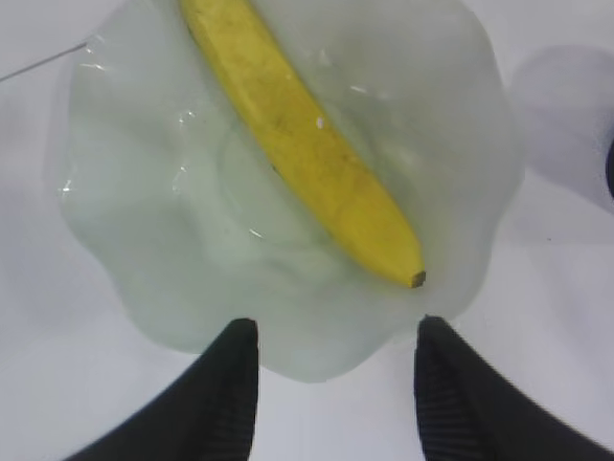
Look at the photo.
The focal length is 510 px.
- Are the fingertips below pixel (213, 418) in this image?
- No
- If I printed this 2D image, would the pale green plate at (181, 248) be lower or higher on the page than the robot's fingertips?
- Higher
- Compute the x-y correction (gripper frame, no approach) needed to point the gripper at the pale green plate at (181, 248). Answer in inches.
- 3.2 inches left and 1.6 inches down
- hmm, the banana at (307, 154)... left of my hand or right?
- Left
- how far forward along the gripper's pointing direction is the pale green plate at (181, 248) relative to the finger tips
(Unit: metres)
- 0.150 metres
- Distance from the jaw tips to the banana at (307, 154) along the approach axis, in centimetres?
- 15.5 centimetres
